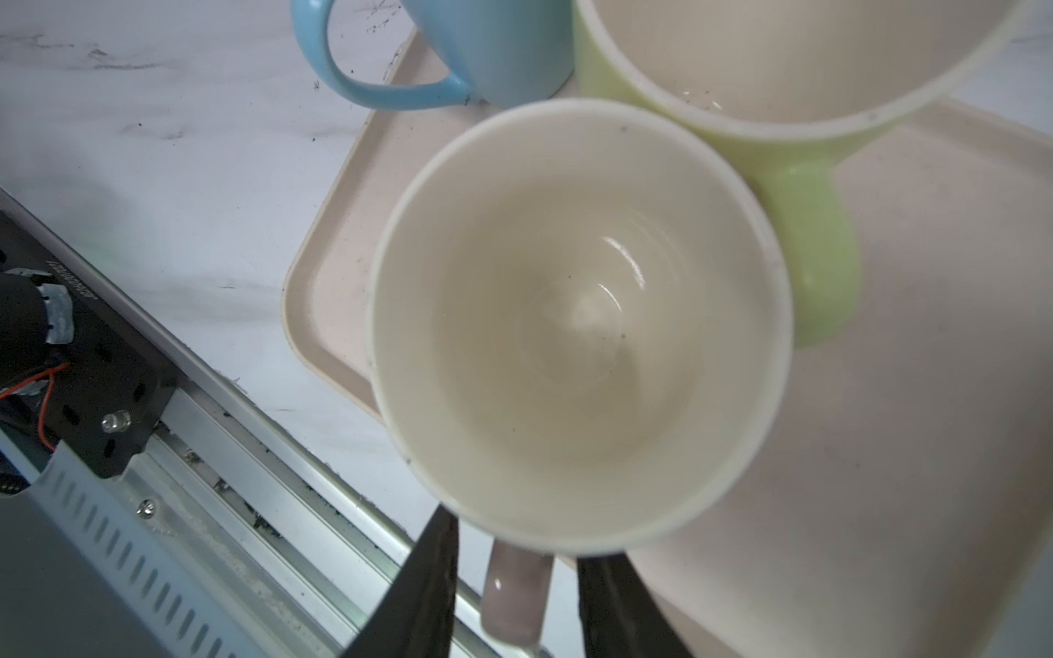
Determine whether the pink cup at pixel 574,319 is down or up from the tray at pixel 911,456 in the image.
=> up
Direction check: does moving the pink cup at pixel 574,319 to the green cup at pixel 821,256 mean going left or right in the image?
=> right
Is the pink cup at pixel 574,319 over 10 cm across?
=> No.
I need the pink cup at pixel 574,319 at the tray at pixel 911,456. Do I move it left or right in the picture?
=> right
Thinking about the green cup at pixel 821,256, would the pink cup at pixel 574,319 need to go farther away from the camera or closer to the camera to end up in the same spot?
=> closer
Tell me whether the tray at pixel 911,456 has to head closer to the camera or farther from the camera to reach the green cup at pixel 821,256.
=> closer
